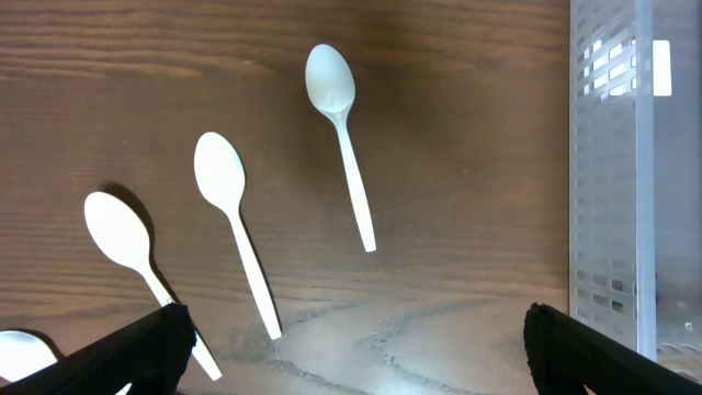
[request] If the white plastic utensil located at [327, 71] and the white plastic spoon located at [115, 225] exchange spots in this image, where does the white plastic spoon located at [115, 225] sit relative to the white plastic utensil located at [327, 71], left or right?
[reply] Right.
[request] Hand placement for shoving the white plastic spoon located at [115, 225] away from the gripper: left or right side of it, from the camera's view?
[reply] Right.
[request] After applying np.flipud to the image, which would appear lower, the white plastic spoon located at [115, 225] or the white plastic utensil located at [327, 71]?
[reply] The white plastic utensil.
[request] Reading the photo row by row from the top, which of the white plastic utensil located at [327, 71] or the white plastic spoon located at [115, 225] would you reach first?
[reply] The white plastic utensil.
